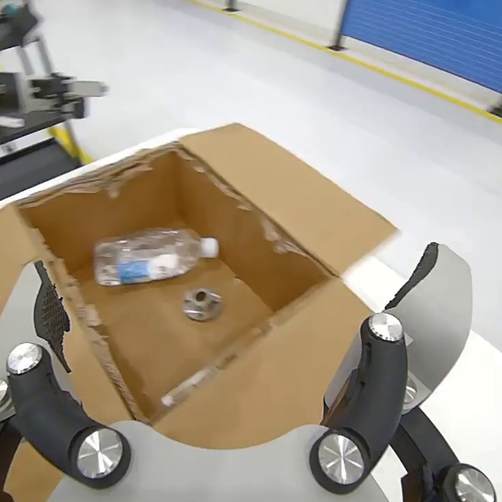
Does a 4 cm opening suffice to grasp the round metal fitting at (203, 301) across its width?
no

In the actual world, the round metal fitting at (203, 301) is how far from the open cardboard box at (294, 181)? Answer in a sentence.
A straight line from the round metal fitting at (203, 301) to the open cardboard box at (294, 181) would be 20.9 cm long.

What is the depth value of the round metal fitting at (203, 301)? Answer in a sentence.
The range from the camera to the round metal fitting at (203, 301) is 47.2 cm.

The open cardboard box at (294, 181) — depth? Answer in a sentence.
The distance between the lens and the open cardboard box at (294, 181) is 43.9 cm.

